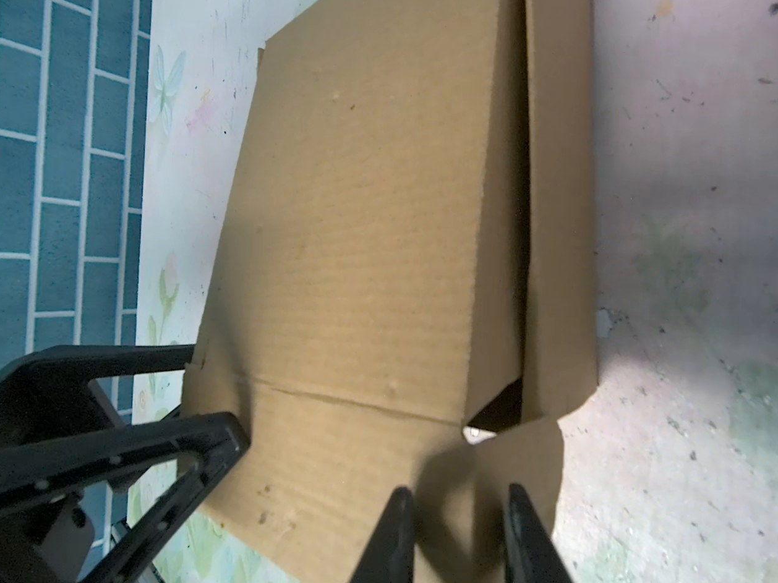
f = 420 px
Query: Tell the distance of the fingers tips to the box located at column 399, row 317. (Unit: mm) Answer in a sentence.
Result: That's about 44 mm.
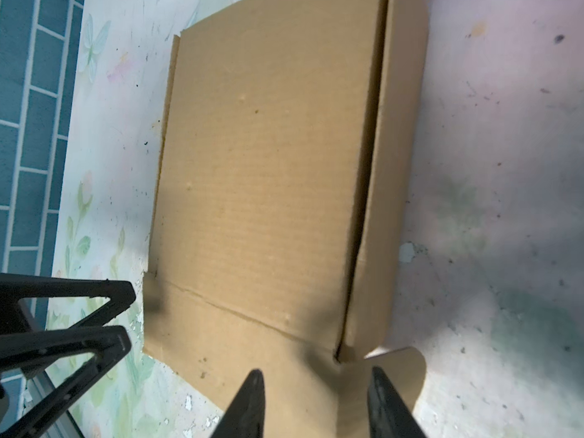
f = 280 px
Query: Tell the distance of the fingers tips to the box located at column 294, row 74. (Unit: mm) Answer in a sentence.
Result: That's about 114 mm.
